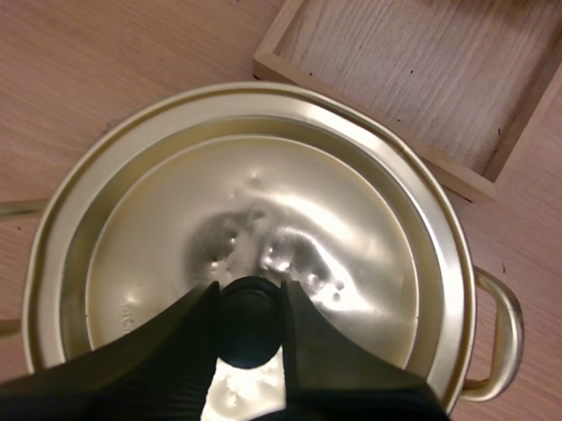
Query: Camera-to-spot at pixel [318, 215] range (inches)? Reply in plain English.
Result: The z-distance from the camera to the spot at pixel [318, 215] is 5.5 inches.
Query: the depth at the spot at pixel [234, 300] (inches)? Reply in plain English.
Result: From where the picture was taken, the spot at pixel [234, 300] is about 4.7 inches away.
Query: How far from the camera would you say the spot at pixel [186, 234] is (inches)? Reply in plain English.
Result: From where the picture was taken, the spot at pixel [186, 234] is about 5.5 inches away.
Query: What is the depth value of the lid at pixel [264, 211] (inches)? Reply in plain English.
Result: The lid at pixel [264, 211] sits 5.5 inches from the camera.
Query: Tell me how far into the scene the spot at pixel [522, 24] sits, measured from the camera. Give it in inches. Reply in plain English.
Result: The estimated depth of the spot at pixel [522, 24] from the camera is 8.2 inches.
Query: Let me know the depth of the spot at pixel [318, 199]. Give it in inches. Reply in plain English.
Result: Relative to the camera, the spot at pixel [318, 199] sits at a depth of 5.5 inches.
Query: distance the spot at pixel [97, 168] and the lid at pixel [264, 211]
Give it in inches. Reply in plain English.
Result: In the real scene, the spot at pixel [97, 168] and the lid at pixel [264, 211] are separated by 2.6 inches, point to point.
